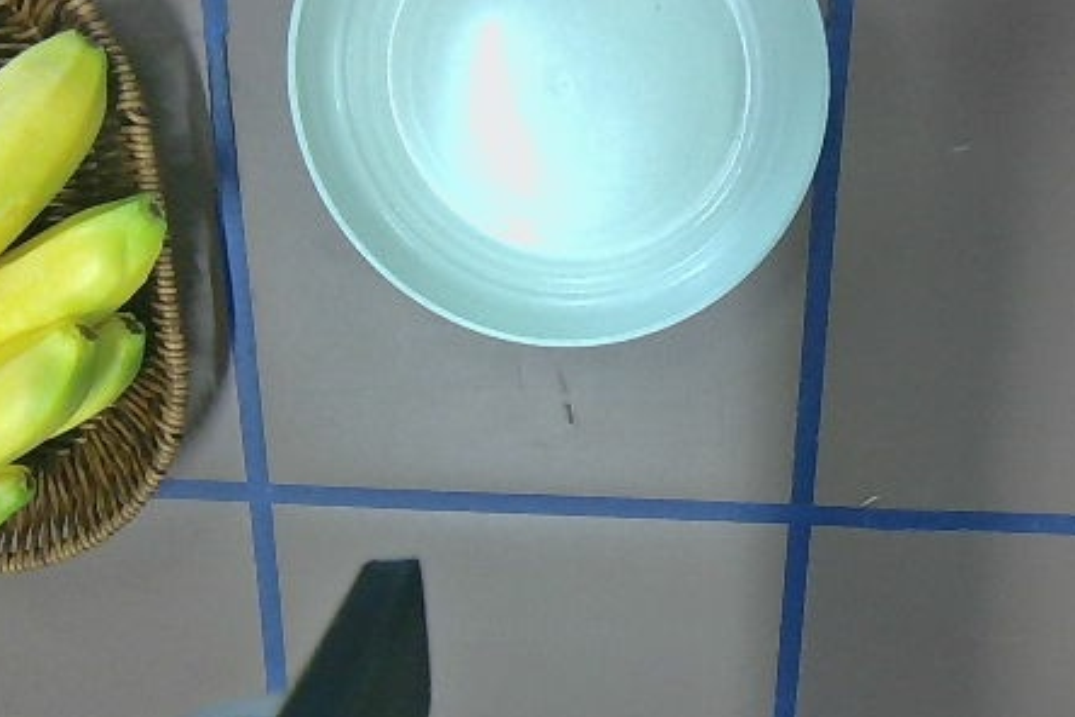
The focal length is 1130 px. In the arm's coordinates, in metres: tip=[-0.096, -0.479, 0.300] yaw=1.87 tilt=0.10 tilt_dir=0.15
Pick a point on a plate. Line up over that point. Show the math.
Plate: at (558, 66)
Where the gripper would land: (739, 179)
Error right in the image ≈ -0.067 m
Error up in the image ≈ 0.043 m
Image right, in the arm's axes = (cos(yaw), sin(yaw)) = (cos(1.87), sin(1.87)) = (-0.295, 0.956)
Image up, in the arm's axes = (-sin(yaw), cos(yaw)) = (-0.956, -0.295)
Move = error right × image right + error up × image up = -0.067 × (-0.295, 0.956) + 0.043 × (-0.956, -0.295) = (-0.021, -0.077) m
Goal = tip + move = (-0.096, -0.479) + (-0.021, -0.077) = (-0.117, -0.556) m
Length of the move = √((-0.021)² + (-0.077)²) = 0.080 m
Lined up already (within 0.02 m)? 0.080 ≥ 0.02, so no
